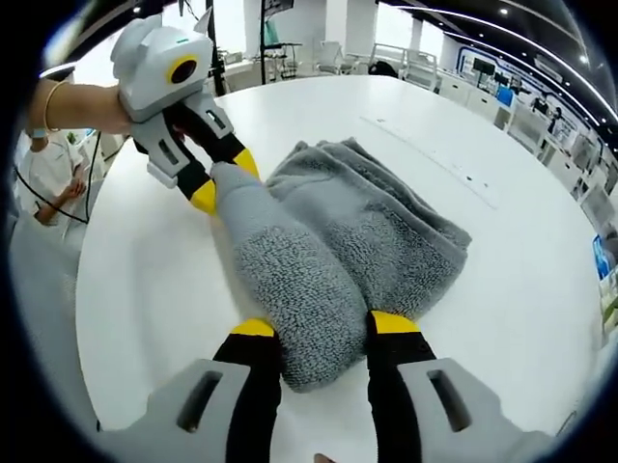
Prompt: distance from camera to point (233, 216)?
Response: Around 13.0 centimeters.

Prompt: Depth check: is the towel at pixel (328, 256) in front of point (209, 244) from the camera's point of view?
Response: Yes.

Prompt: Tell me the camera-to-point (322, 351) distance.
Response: Around 8.3 centimeters.

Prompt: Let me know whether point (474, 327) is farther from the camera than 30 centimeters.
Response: No.

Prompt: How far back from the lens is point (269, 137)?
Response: Around 30.0 centimeters.

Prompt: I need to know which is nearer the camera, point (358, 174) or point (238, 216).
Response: Point (238, 216).

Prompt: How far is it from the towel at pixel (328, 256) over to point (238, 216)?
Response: Around 6.4 centimeters.

